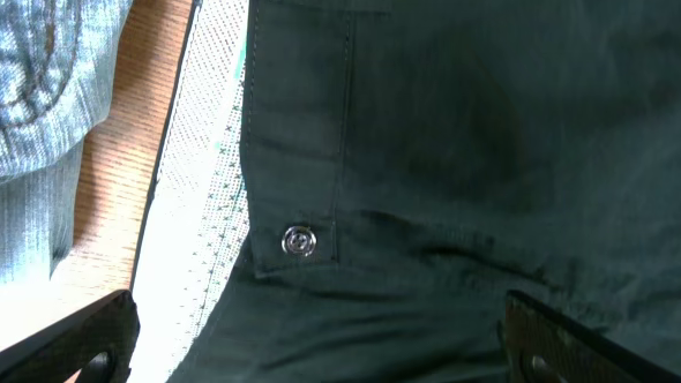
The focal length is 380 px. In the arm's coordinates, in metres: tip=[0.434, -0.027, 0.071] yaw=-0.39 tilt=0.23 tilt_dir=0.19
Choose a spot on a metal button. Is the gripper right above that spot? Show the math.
Metal button: at (299, 239)
Going straight down, the gripper lands at: (286, 197)
Error right in the picture: about 0.006 m
Error up in the picture: about -0.019 m
Picture right, in the arm's axes = (cos(yaw), sin(yaw)) = (cos(-0.39), sin(-0.39)) = (0.925, -0.380)
Picture up, in the arm's axes = (-sin(yaw), cos(yaw)) = (0.380, 0.925)
Move = error right * picture right + error up * picture up = 0.006 * (0.925, -0.380) + (-0.019) * (0.380, 0.925) = (-0.002, -0.020) m
Goal = tip + move = (0.434, -0.027) + (-0.002, -0.020) = (0.432, -0.047) m
Distance to move = sqrt((-0.002)^2 + (-0.020)^2) = 0.02010 m
Lined up (within 0.02 m)? 0.02010 >= 0.02, so no
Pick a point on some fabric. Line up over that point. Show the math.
Fabric: at (465, 135)
Going straight down, the gripper lands at: (286, 197)
Error right in the picture: about 0.085 m
Error up in the picture: about 0.025 m
Picture right, in the arm's axes = (cos(yaw), sin(yaw)) = (cos(-0.39), sin(-0.39)) = (0.925, -0.380)
Picture up, in the arm's axes = (-sin(yaw), cos(yaw)) = (0.380, 0.925)
Move = error right * picture right + error up * picture up = 0.085 * (0.925, -0.380) + 0.025 * (0.380, 0.925) = (0.088, -0.009) m
Goal = tip + move = (0.434, -0.027) + (0.088, -0.009) = (0.522, -0.036) m
Distance to move = sqrt(0.088^2 + (-0.009)^2) = 0.088 m
Already lined up (within 0.02 m)? 0.088 >= 0.02, so no
